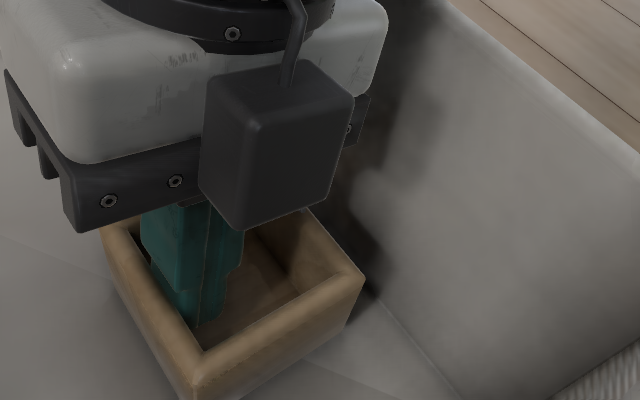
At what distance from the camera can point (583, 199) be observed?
16.1 cm

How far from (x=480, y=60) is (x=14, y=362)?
22.1 cm

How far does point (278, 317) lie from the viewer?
20.9 cm

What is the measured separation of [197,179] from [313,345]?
5.06 inches

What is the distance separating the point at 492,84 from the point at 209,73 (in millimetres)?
89

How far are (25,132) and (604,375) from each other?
0.174 metres

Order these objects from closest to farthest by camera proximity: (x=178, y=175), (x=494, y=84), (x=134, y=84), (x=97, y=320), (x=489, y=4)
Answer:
(x=134, y=84) → (x=178, y=175) → (x=494, y=84) → (x=97, y=320) → (x=489, y=4)

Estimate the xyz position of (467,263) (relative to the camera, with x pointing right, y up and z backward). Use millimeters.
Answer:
(57, -25, -215)

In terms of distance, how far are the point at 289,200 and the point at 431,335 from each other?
0.141 meters

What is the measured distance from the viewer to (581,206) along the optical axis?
0.533ft

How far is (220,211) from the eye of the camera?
14.3cm

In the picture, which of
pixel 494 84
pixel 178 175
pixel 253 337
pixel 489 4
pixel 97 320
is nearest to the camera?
pixel 178 175

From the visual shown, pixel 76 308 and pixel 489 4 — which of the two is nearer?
pixel 76 308

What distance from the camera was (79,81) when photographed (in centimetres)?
11.0

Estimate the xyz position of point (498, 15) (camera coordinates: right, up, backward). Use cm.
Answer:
(19.2, 19.8, -59.4)

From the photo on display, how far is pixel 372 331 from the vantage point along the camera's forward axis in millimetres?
271

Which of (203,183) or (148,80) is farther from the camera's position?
(203,183)

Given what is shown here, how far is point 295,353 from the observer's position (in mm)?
243

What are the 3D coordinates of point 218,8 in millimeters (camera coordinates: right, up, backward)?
(-21, 40, -116)

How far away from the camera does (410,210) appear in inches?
9.07

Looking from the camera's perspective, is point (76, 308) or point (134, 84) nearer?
point (134, 84)

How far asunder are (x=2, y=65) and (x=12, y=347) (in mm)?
187

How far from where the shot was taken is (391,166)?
0.229 m
